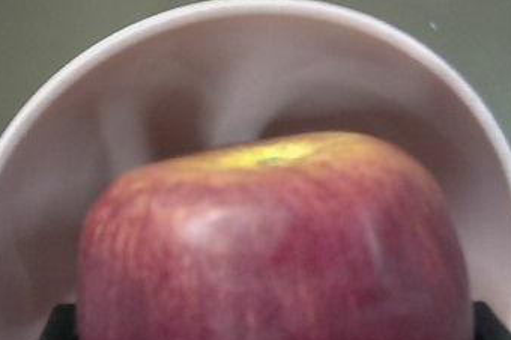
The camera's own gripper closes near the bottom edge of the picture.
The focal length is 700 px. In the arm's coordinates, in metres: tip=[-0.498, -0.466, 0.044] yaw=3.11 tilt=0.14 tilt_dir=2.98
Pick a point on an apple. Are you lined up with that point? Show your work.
Apple: pixel (274, 310)
Going straight down, the gripper lands at: (268, 334)
Offset right in the picture ≈ -0.006 m
Offset up in the picture ≈ 0.022 m
Picture right, in the arm's axes = (cos(yaw), sin(yaw)) = (cos(3.11), sin(3.11)) = (-1.000, 0.032)
Picture up, in the arm's axes = (-sin(yaw), cos(yaw)) = (-0.032, -1.000)
Move = offset right × picture right + offset up × picture up = -0.006 × (-1.000, 0.032) + 0.022 × (-0.032, -1.000) = (0.005, -0.022) m
Target = tip + move = (-0.498, -0.466) + (0.005, -0.022) = (-0.493, -0.488) m
Distance to move = √(0.005² + (-0.022)²) = 0.023 m
Lined up (within 0.02 m)? 0.023 ≥ 0.02, so no
